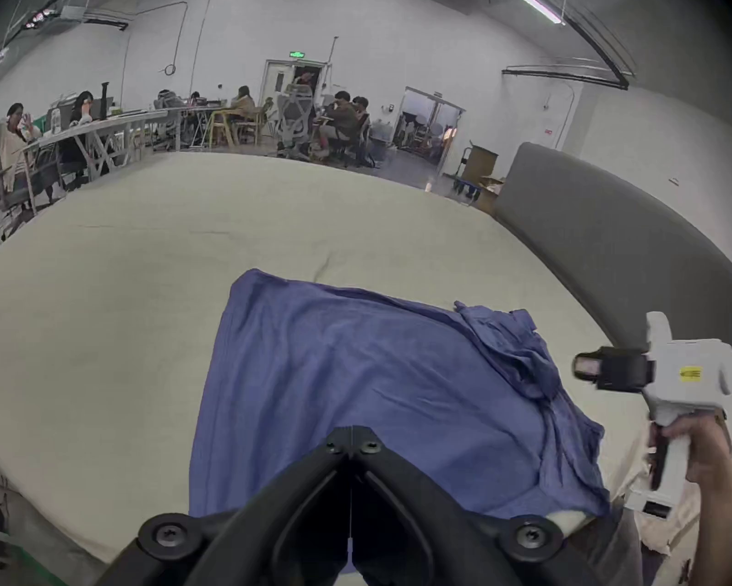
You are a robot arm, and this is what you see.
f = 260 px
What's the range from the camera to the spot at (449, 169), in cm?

690.8 cm

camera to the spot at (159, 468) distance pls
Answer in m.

0.149 m

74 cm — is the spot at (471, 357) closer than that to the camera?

yes

